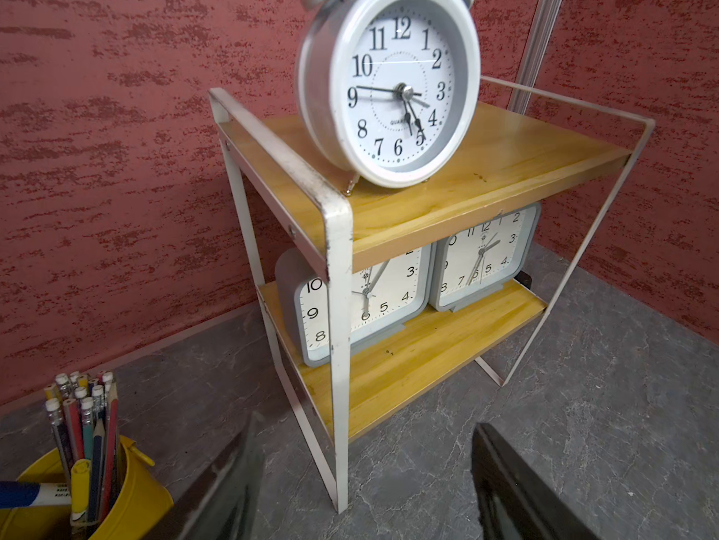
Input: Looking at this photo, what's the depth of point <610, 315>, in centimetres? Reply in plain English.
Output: In camera coordinates, point <610, 315> has a depth of 57.9 cm.
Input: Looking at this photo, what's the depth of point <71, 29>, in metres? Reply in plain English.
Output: The depth of point <71, 29> is 0.292 m.
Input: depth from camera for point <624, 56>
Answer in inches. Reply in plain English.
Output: Point <624, 56> appears at a camera distance of 22.3 in.
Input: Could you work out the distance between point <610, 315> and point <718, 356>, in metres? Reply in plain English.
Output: Going straight from point <610, 315> to point <718, 356> covers 0.164 m.
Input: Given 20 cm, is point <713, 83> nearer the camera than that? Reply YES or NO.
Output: NO
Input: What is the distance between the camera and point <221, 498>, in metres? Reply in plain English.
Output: From where the picture was taken, point <221, 498> is about 0.071 m away.
